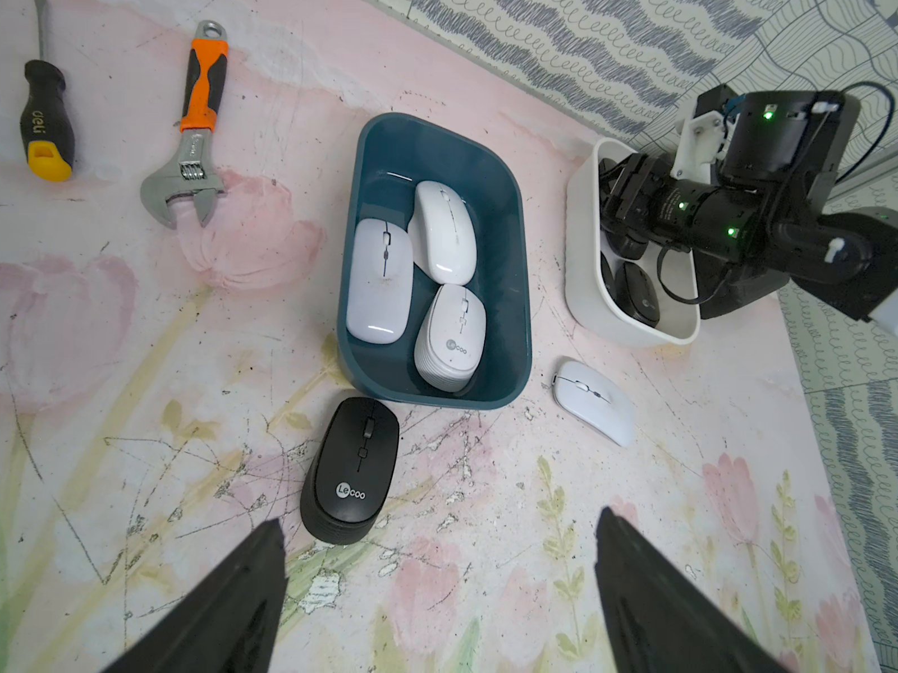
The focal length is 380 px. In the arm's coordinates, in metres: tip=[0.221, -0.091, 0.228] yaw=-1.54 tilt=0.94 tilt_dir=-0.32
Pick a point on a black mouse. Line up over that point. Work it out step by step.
Black mouse: at (347, 484)
Going straight down, the gripper lands at: (321, 512)
Gap right in the picture ≈ 0.016 m
Gap up in the picture ≈ 0.017 m
Picture right, in the arm's axes = (cos(yaw), sin(yaw)) = (cos(-1.54), sin(-1.54)) = (0.031, -1.000)
Picture up, in the arm's axes = (-sin(yaw), cos(yaw)) = (1.000, 0.031)
Move = gap right · picture right + gap up · picture up = 0.016 · (0.031, -1.000) + 0.017 · (1.000, 0.031) = (0.017, -0.015) m
New position = tip + move = (0.221, -0.091) + (0.017, -0.015) = (0.238, -0.106) m
Distance to move = √(0.017² + (-0.015)²) = 0.023 m
Already lined up (within 0.02 m)? 0.023 ≥ 0.02, so no
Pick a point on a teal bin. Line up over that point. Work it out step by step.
Teal bin: at (407, 152)
Going straight down, the gripper lands at: (321, 512)
Gap right in the picture ≈ 0.043 m
Gap up in the picture ≈ 0.301 m
Picture right, in the arm's axes = (cos(yaw), sin(yaw)) = (cos(-1.54), sin(-1.54)) = (0.031, -1.000)
Picture up, in the arm's axes = (-sin(yaw), cos(yaw)) = (1.000, 0.031)
Move = gap right · picture right + gap up · picture up = 0.043 · (0.031, -1.000) + 0.301 · (1.000, 0.031) = (0.302, -0.034) m
New position = tip + move = (0.221, -0.091) + (0.302, -0.034) = (0.523, -0.125) m
Distance to move = √(0.302² + (-0.034)²) = 0.304 m
Already lined up (within 0.02 m)? 0.304 ≥ 0.02, so no
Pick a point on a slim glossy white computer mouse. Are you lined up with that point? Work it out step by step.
Slim glossy white computer mouse: at (586, 393)
Going straight down, the gripper lands at: (321, 512)
Gap right in the picture ≈ 0.256 m
Gap up in the picture ≈ 0.101 m
Picture right, in the arm's axes = (cos(yaw), sin(yaw)) = (cos(-1.54), sin(-1.54)) = (0.031, -1.000)
Picture up, in the arm's axes = (-sin(yaw), cos(yaw)) = (1.000, 0.031)
Move = gap right · picture right + gap up · picture up = 0.256 · (0.031, -1.000) + 0.101 · (1.000, 0.031) = (0.109, -0.253) m
New position = tip + move = (0.221, -0.091) + (0.109, -0.253) = (0.330, -0.344) m
Distance to move = √(0.109² + (-0.253)²) = 0.275 m
Lined up (within 0.02 m)? 0.275 ≥ 0.02, so no
